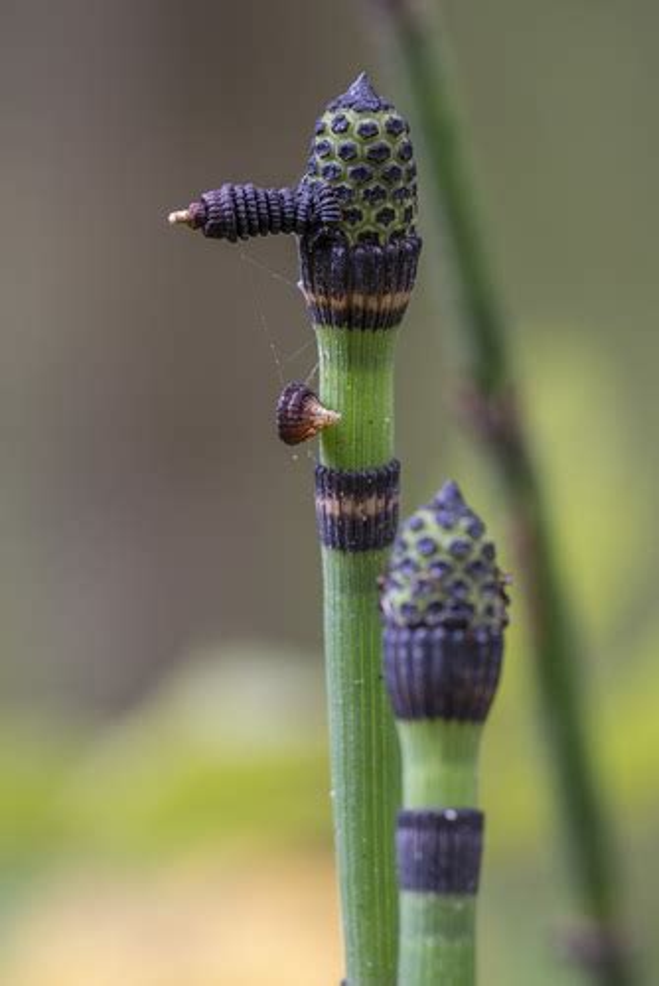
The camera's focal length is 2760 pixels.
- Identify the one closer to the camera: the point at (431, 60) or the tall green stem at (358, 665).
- The tall green stem at (358, 665).
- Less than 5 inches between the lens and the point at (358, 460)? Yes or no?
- No.
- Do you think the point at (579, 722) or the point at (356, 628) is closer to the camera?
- The point at (356, 628).
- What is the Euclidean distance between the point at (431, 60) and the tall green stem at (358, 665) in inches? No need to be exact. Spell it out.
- Two inches.
